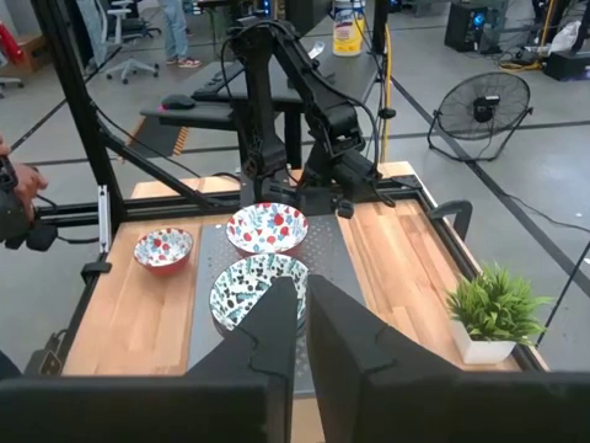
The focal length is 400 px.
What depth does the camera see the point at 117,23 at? Approximately 4.239 meters.
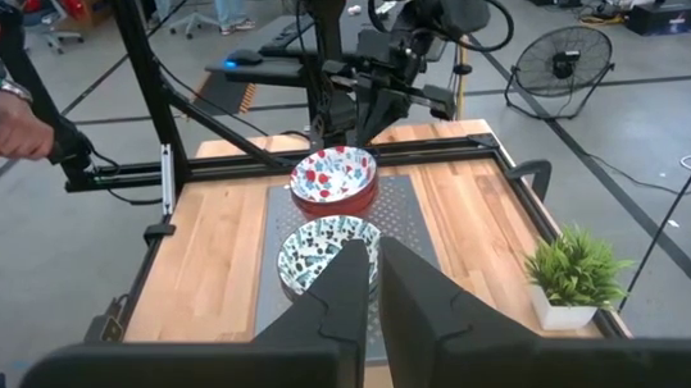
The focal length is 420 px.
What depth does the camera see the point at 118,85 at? Approximately 3.566 meters.
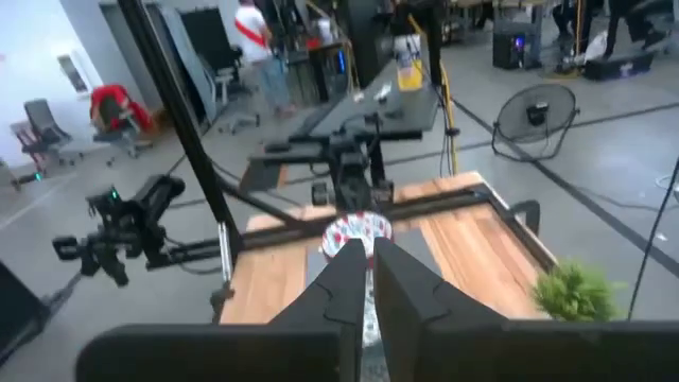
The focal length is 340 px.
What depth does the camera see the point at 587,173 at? Approximately 2.410 meters.
